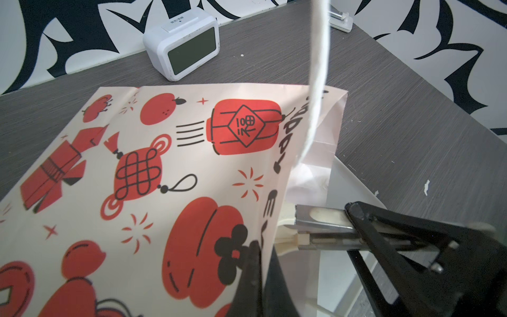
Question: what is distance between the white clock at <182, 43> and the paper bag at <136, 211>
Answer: Around 27 centimeters

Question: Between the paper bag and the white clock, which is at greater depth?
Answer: The white clock

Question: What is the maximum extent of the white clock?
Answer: Around 14 centimeters

